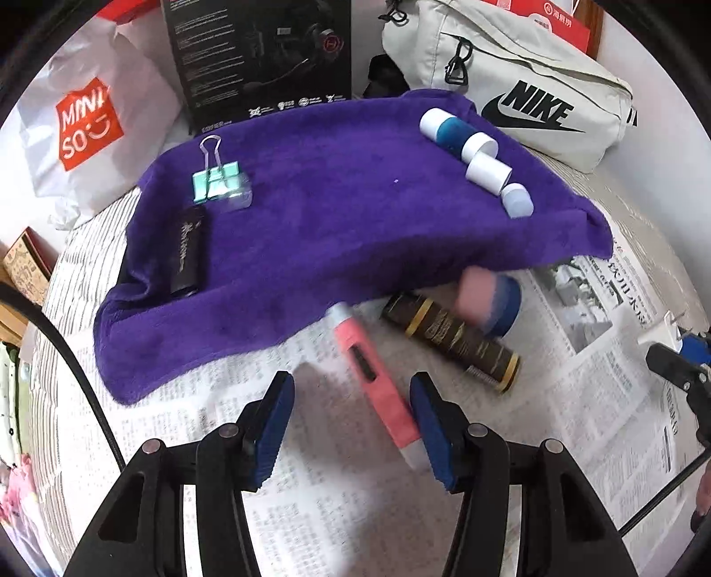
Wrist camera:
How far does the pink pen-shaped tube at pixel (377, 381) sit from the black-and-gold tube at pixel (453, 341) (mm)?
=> Approximately 43 millimeters
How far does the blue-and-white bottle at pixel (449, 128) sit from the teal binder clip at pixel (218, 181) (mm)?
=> Approximately 208 millimeters
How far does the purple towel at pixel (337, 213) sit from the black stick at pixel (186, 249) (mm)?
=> Approximately 106 millimeters
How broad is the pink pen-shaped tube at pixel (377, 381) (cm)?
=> Approximately 1.3 centimeters
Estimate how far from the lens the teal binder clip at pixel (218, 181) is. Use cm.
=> Approximately 18.7 centimeters
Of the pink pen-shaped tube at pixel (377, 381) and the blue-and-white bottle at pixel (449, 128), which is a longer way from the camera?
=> The blue-and-white bottle
